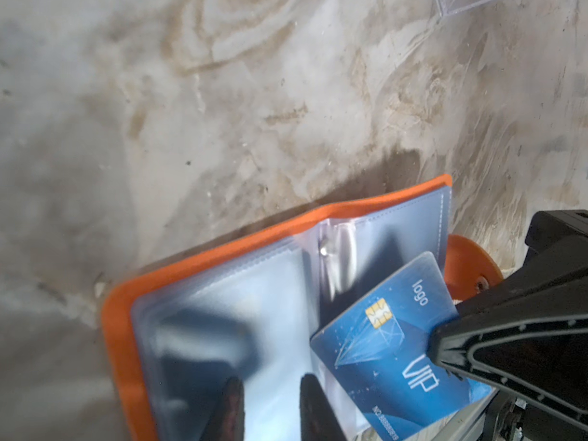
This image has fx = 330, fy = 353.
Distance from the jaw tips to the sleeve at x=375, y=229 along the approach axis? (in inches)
I'd say 1.8 in.

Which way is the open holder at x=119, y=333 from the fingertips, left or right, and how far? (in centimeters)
Roughly 3.7 cm to the left.

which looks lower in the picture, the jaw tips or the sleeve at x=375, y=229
In the picture, the jaw tips appear lower than the sleeve at x=375, y=229.

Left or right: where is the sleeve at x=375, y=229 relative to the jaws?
Confirmed: right.

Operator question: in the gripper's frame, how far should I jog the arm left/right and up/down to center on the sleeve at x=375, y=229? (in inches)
Move 1.6 in to the right and 1.0 in up.

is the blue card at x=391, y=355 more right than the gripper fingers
Yes

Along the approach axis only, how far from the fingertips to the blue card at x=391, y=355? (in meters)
Roughly 0.030 m.

